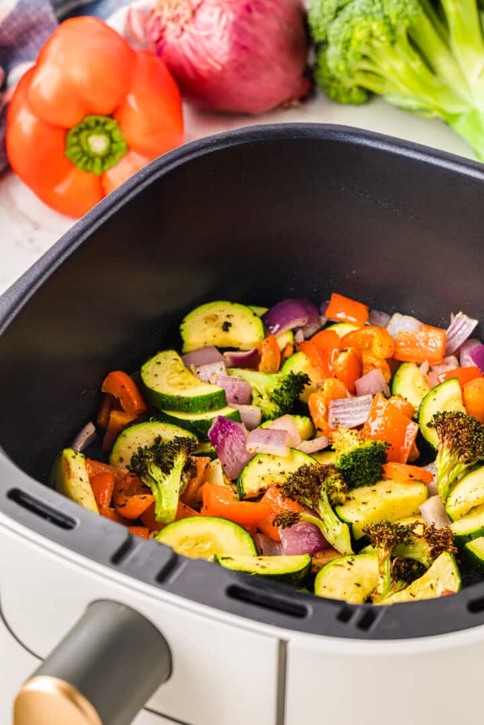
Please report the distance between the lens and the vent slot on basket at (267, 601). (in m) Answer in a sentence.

The distance between the lens and the vent slot on basket at (267, 601) is 0.435 metres.

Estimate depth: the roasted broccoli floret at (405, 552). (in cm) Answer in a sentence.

The camera is separated from the roasted broccoli floret at (405, 552) by 55.4 centimetres.

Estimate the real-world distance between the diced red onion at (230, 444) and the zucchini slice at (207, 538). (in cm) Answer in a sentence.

In the real scene, the diced red onion at (230, 444) and the zucchini slice at (207, 538) are separated by 8.1 centimetres, point to point.

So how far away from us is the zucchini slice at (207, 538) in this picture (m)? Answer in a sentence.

The camera sees the zucchini slice at (207, 538) at a depth of 0.544 metres.

